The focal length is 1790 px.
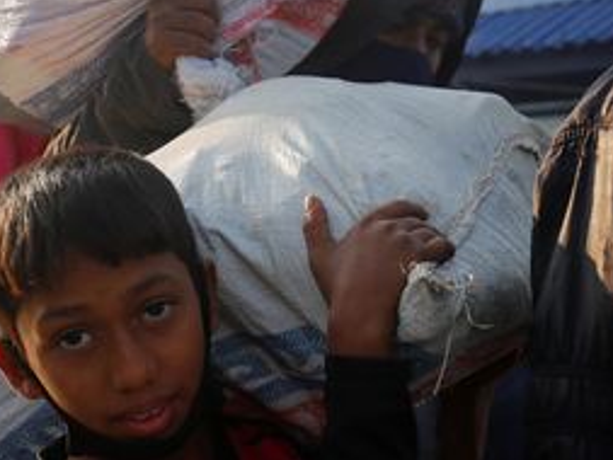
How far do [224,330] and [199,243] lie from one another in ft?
0.33

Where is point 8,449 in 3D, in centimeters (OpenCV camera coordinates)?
(-32, 24, 195)

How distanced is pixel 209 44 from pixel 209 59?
0.09 feet

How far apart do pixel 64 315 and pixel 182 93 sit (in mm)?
499

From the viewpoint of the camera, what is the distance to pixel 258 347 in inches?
74.6

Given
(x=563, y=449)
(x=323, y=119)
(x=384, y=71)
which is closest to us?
(x=563, y=449)

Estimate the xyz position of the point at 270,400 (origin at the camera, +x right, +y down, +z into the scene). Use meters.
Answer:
(-0.04, 0.18, 1.90)

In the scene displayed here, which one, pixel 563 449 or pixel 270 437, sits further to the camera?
pixel 270 437

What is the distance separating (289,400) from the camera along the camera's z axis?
189cm

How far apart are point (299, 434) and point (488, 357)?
230 mm

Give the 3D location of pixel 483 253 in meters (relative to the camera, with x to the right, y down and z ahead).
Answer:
(0.18, 0.02, 1.81)

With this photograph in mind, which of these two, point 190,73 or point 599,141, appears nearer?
point 599,141

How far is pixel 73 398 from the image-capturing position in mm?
1790

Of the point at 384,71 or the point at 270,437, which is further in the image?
the point at 384,71

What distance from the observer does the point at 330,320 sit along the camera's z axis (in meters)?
1.74

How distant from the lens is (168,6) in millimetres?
2246

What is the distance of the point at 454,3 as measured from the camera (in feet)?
8.69

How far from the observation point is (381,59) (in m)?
2.51

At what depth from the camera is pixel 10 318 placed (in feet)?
6.10

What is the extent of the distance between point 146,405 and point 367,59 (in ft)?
2.86

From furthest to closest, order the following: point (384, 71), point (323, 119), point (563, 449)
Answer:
1. point (384, 71)
2. point (323, 119)
3. point (563, 449)

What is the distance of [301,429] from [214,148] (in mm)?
320

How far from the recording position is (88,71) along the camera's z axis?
2.36 metres
